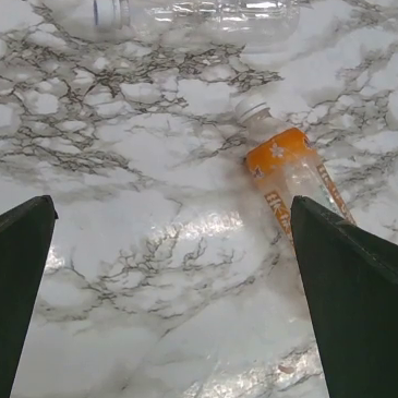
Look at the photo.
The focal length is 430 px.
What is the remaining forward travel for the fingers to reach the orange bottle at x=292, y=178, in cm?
14.0 centimeters.

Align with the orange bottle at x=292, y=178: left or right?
Right.

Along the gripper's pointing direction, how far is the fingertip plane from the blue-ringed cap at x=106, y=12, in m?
0.270 meters.

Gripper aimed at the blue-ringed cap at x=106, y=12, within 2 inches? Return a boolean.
False

